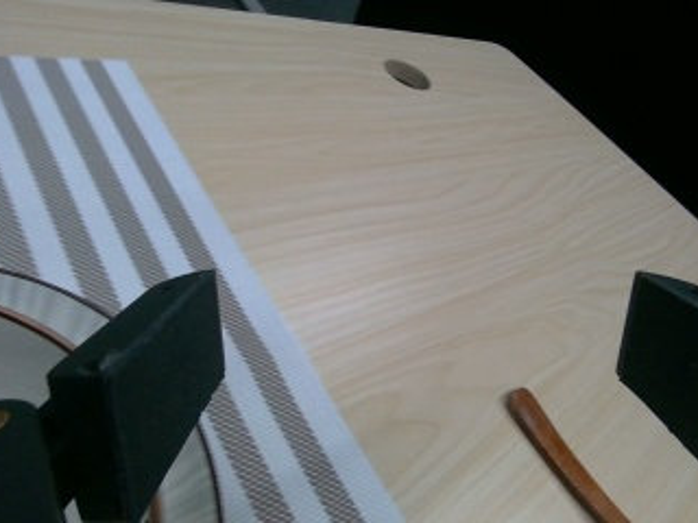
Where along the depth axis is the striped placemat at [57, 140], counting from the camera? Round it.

25 cm.

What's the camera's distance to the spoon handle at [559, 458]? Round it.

22 cm.

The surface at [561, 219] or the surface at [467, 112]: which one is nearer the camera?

The surface at [561, 219].

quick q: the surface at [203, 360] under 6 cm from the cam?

Nope.

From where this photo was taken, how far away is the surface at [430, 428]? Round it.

22 cm.

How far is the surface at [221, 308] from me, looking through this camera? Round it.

22 cm.

